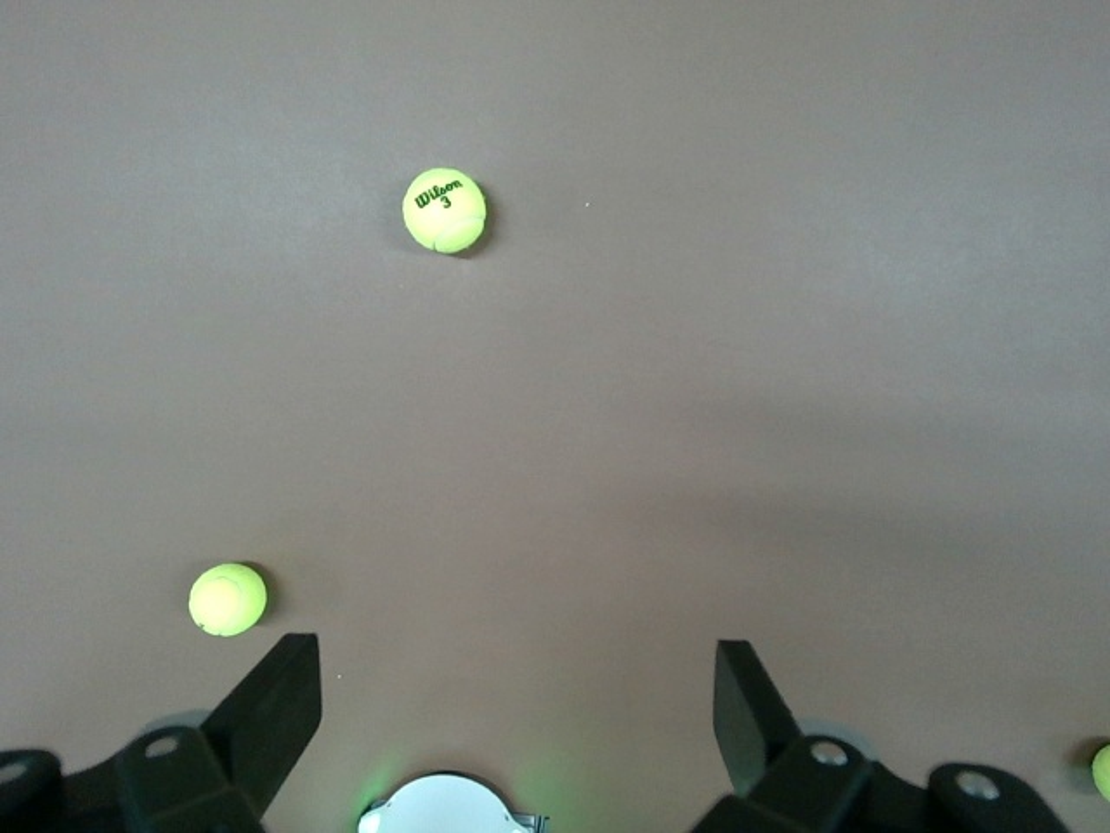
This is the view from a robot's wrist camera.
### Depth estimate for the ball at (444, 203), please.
roughly 54.3 cm

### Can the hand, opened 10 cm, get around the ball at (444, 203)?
yes

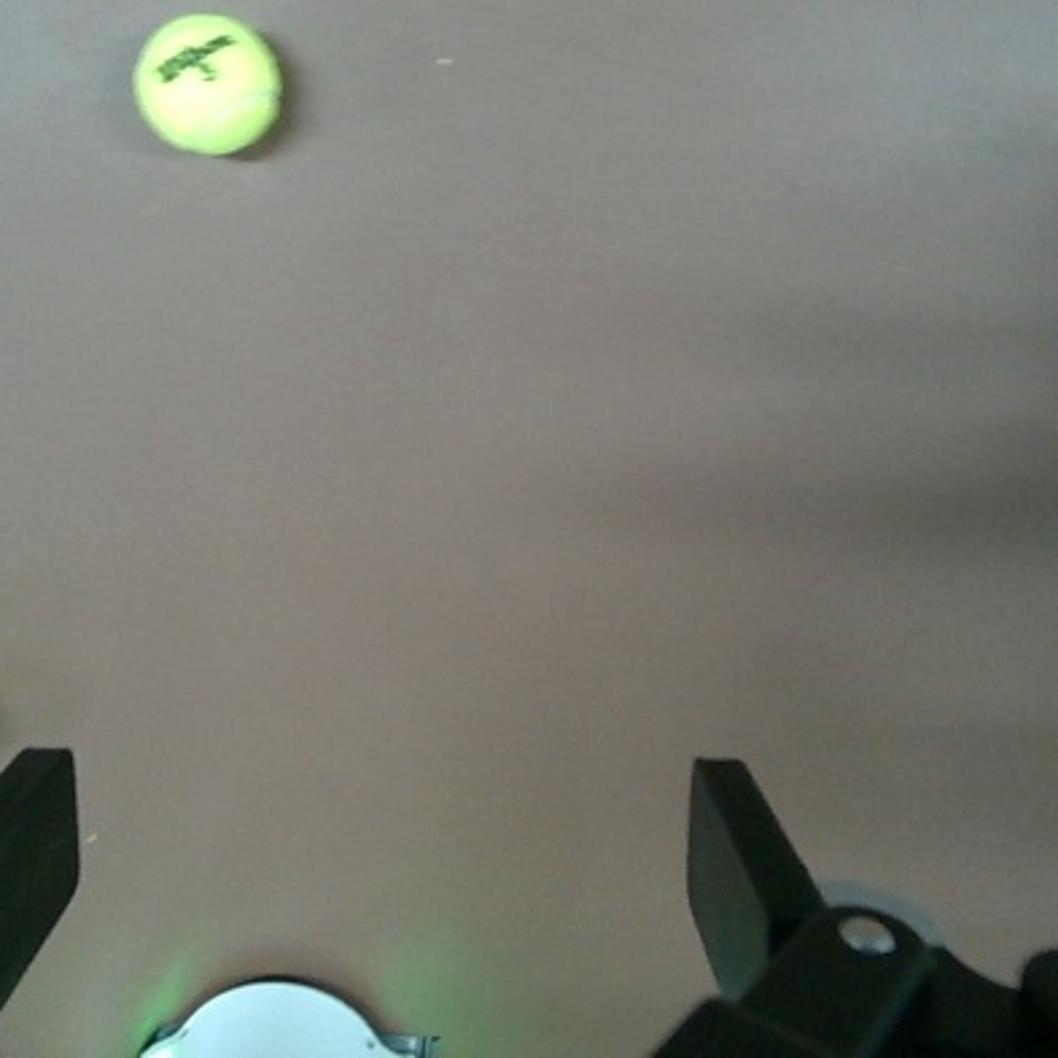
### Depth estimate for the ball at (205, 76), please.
roughly 50.6 cm

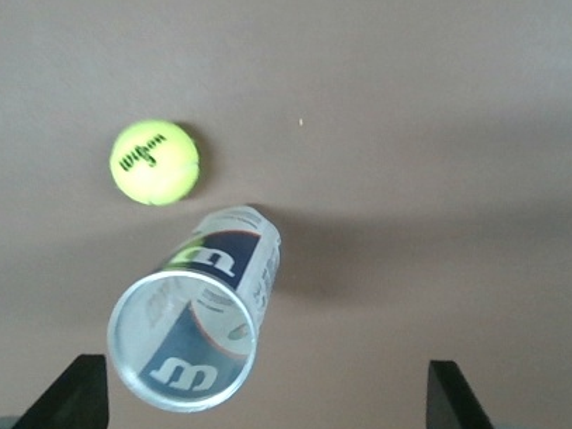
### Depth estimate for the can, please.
roughly 34.4 cm

